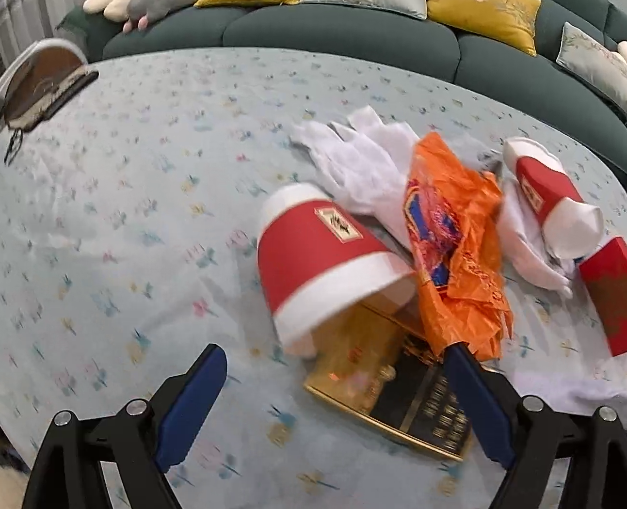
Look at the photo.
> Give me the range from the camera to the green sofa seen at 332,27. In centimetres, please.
65.2
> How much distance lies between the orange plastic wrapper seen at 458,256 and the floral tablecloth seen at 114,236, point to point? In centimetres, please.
24.3
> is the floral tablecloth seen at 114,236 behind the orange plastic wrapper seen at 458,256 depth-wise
yes
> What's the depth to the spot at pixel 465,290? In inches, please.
5.5
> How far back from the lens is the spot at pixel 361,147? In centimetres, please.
23.0
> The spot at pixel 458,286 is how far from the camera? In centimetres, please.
14.0
